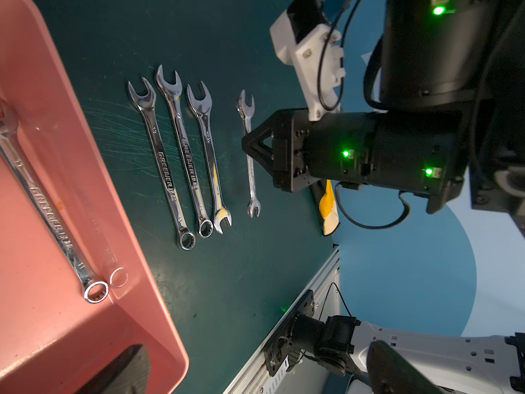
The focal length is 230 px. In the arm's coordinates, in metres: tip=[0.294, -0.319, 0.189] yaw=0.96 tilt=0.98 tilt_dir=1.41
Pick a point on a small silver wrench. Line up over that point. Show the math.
Small silver wrench: at (172, 90)
Where the gripper would land: (147, 279)
Error right in the image ~ 0.068 m
Error up in the image ~ 0.151 m
Image right, in the arm's axes = (cos(yaw), sin(yaw)) = (cos(0.96), sin(0.96)) = (0.574, 0.819)
Image up, in the arm's axes = (-sin(yaw), cos(yaw)) = (-0.819, 0.574)
Move = error right * image right + error up * image up = 0.068 * (0.574, 0.819) + 0.151 * (-0.819, 0.574) = (-0.085, 0.142) m
New position = tip + move = (0.294, -0.319) + (-0.085, 0.142) = (0.209, -0.177) m
Length of the move = sqrt((-0.085)**2 + 0.142**2) = 0.165 m
Lined up before the move (within 0.02 m)? 0.165 >= 0.02, so no
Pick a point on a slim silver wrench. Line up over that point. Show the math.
Slim silver wrench: at (246, 111)
Where the gripper would land: (147, 279)
Error right in the image ~ 0.184 m
Error up in the image ~ 0.158 m
Image right, in the arm's axes = (cos(yaw), sin(yaw)) = (cos(0.96), sin(0.96)) = (0.574, 0.819)
Image up, in the arm's axes = (-sin(yaw), cos(yaw)) = (-0.819, 0.574)
Move = error right * image right + error up * image up = 0.184 * (0.574, 0.819) + 0.158 * (-0.819, 0.574) = (-0.024, 0.241) m
New position = tip + move = (0.294, -0.319) + (-0.024, 0.241) = (0.270, -0.078) m
Length of the move = sqrt((-0.024)**2 + 0.241**2) = 0.242 m
Lined up before the move (within 0.02 m)? 0.242 >= 0.02, so no
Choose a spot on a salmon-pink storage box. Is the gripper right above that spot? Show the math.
Salmon-pink storage box: at (29, 341)
Where the gripper would land: (147, 279)
Error right in the image ~ -0.051 m
Error up in the image ~ -0.046 m
Image right, in the arm's axes = (cos(yaw), sin(yaw)) = (cos(0.96), sin(0.96)) = (0.574, 0.819)
Image up, in the arm's axes = (-sin(yaw), cos(yaw)) = (-0.819, 0.574)
Move = error right * image right + error up * image up = -0.051 * (0.574, 0.819) + (-0.046) * (-0.819, 0.574) = (0.008, -0.068) m
New position = tip + move = (0.294, -0.319) + (0.008, -0.068) = (0.302, -0.387) m
Length of the move = sqrt(0.008**2 + (-0.068)**2) = 0.068 m
Lined up (within 0.02 m)? 0.068 >= 0.02, so no
